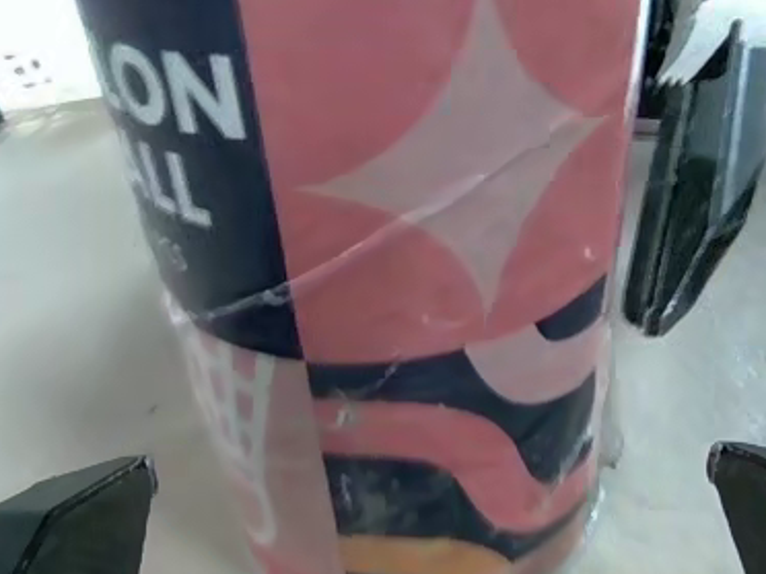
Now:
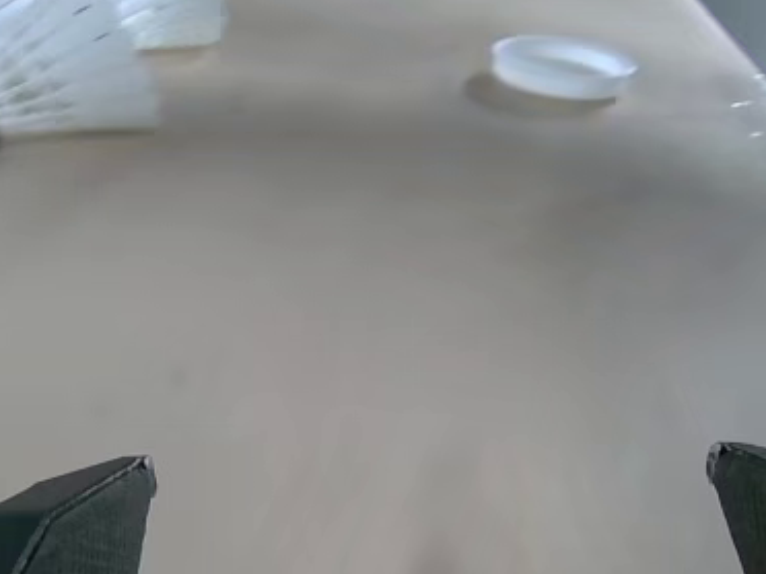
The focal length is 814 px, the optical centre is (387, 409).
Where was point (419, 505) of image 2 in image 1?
hidden
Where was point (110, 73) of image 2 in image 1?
hidden
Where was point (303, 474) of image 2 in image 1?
hidden
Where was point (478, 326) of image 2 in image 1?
hidden
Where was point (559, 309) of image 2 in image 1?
hidden
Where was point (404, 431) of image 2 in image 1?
hidden
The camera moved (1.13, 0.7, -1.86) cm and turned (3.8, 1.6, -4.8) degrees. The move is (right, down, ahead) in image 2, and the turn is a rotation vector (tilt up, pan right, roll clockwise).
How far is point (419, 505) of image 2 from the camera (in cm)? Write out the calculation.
Match in image 1: hidden, so can't triangulate
Depth by eye: about 16.4 cm
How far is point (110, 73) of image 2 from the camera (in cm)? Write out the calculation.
Match in image 1: hidden, so can't triangulate
Depth by eye: about 29.7 cm
